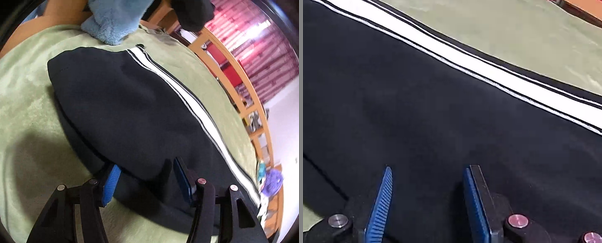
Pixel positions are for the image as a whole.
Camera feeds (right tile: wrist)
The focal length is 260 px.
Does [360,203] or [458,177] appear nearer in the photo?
[360,203]

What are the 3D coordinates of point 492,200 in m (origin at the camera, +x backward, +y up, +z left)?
(-0.096, -0.031, -0.016)

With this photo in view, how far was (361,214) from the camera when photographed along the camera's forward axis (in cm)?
8.2

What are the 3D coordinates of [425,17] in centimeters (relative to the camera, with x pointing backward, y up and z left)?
(-38.2, 16.5, 4.1)

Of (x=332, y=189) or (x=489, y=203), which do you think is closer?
(x=489, y=203)

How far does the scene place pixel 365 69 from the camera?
7.35 inches

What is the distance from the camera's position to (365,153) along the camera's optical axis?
145 mm

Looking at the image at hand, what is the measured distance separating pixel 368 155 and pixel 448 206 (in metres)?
0.055

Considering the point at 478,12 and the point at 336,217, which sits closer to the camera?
the point at 336,217

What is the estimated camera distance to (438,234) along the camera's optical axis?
127 millimetres

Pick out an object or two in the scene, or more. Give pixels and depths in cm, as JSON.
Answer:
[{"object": "green bedspread", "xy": [506, 12], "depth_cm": 52.4}]

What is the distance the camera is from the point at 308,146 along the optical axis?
14.1cm

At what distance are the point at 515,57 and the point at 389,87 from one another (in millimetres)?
241

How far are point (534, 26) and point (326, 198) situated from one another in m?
0.520

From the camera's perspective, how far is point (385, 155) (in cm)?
14.8

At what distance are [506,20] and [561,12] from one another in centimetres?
31.2

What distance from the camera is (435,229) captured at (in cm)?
12.8

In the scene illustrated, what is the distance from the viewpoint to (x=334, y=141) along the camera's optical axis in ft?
0.477
